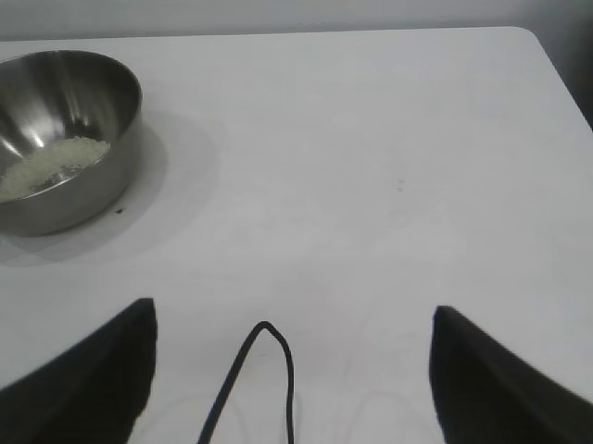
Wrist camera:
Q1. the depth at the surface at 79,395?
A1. 0.079 meters

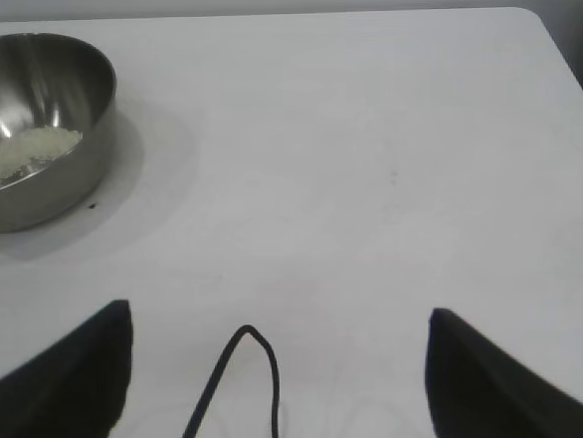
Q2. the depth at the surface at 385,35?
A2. 0.582 meters

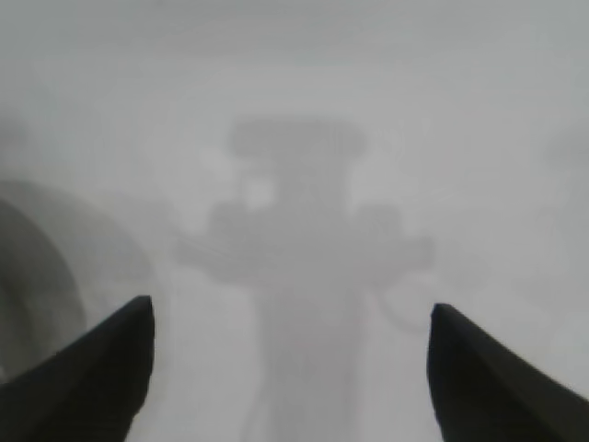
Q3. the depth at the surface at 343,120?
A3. 0.294 meters

